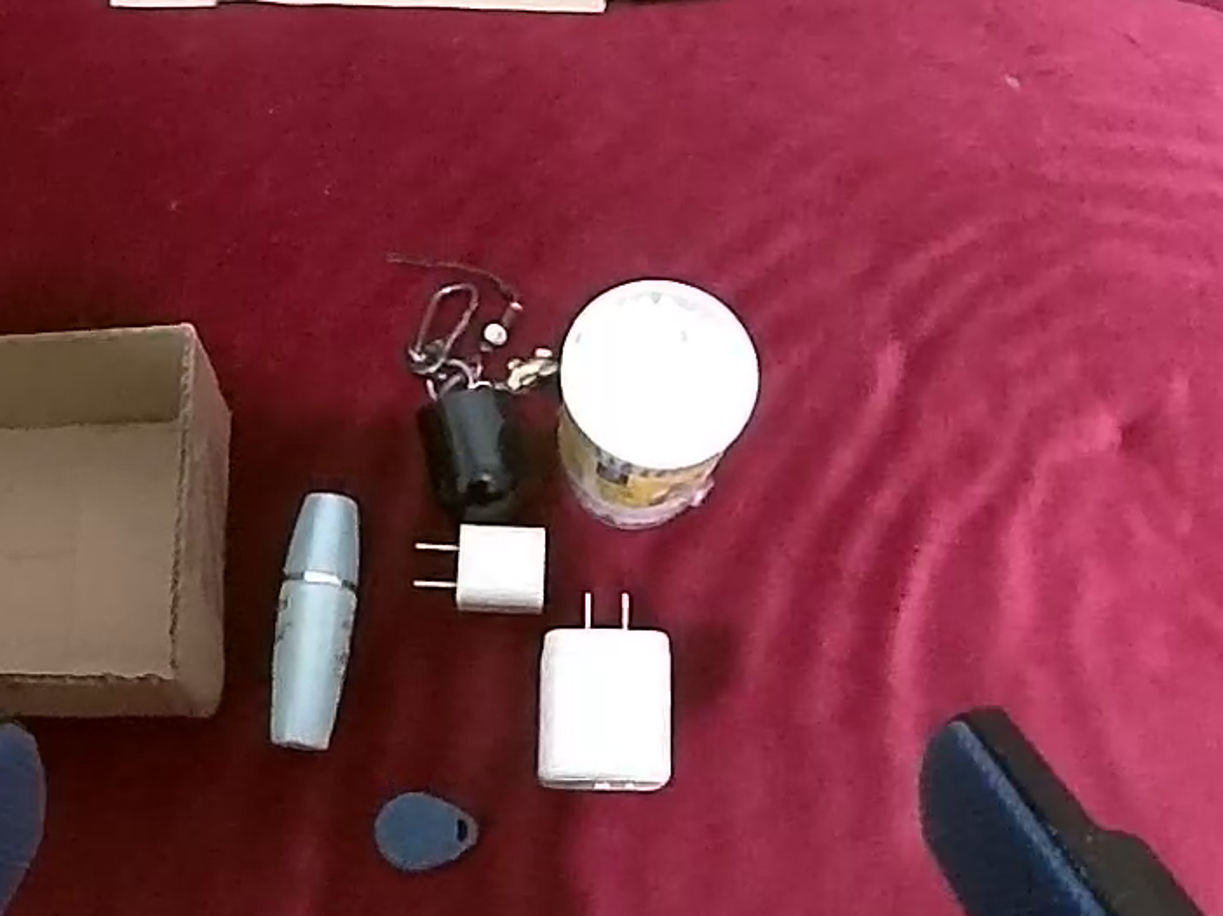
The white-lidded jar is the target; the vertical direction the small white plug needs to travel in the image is up.
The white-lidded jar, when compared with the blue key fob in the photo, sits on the right.
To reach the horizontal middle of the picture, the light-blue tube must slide right.
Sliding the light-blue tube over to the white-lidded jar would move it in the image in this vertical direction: up.
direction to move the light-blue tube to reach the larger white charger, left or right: right
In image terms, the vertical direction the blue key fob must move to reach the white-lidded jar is up.
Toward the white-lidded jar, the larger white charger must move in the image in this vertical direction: up.
